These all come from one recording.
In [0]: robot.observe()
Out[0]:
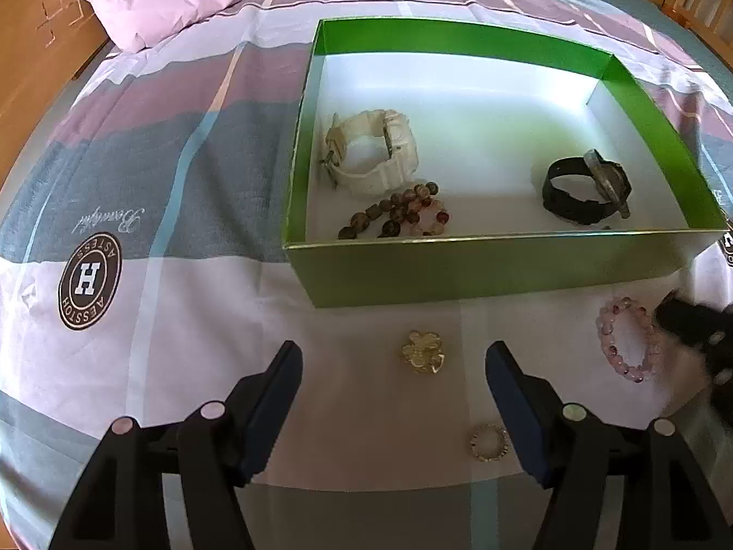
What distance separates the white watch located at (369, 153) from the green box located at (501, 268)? About 13.5 centimeters
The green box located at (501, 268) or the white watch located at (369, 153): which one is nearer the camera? The green box
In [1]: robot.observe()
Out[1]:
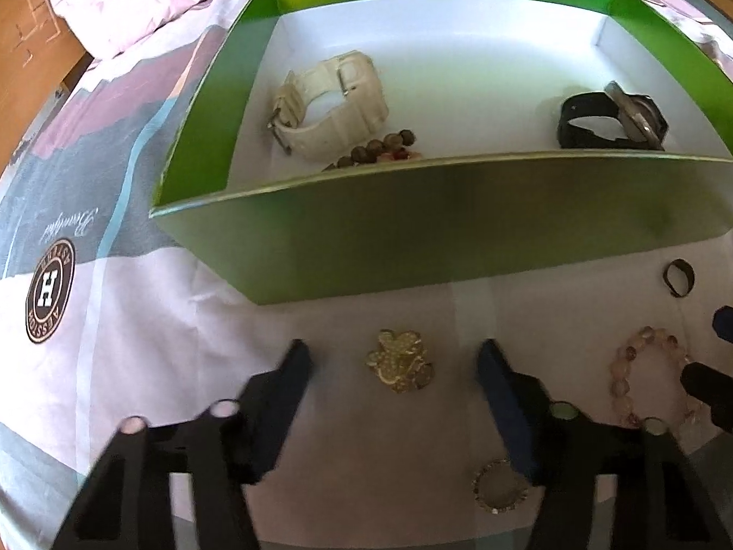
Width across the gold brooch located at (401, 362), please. About 2.2 centimeters
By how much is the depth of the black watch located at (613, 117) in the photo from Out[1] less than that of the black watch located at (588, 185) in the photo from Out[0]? 6.8 centimeters
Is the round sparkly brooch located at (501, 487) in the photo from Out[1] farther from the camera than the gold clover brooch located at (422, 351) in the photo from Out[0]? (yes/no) No
